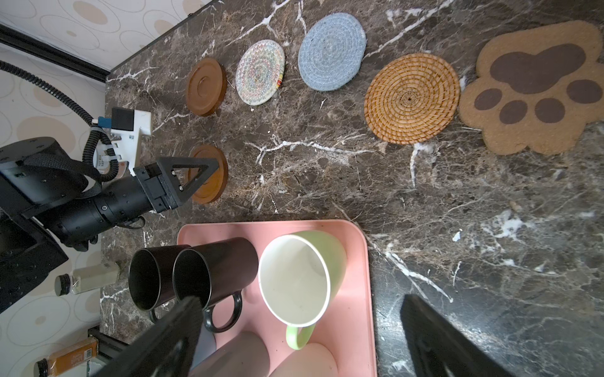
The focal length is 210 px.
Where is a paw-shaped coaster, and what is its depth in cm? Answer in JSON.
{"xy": [529, 88], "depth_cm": 21.3}
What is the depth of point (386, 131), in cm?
27.4
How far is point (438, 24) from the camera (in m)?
0.258
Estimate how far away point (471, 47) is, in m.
0.242
